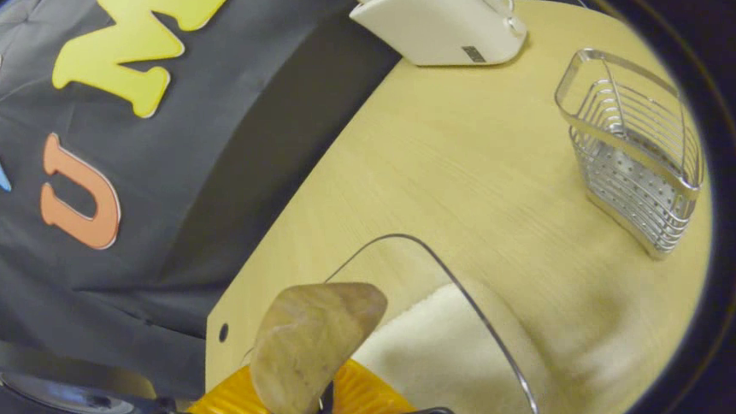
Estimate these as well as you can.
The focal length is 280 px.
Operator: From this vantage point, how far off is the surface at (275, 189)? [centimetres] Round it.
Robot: 57 cm
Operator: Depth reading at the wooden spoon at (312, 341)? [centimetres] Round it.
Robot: 7 cm
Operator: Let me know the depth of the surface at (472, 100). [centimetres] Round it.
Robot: 33 cm
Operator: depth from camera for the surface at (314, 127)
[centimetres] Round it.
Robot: 52 cm
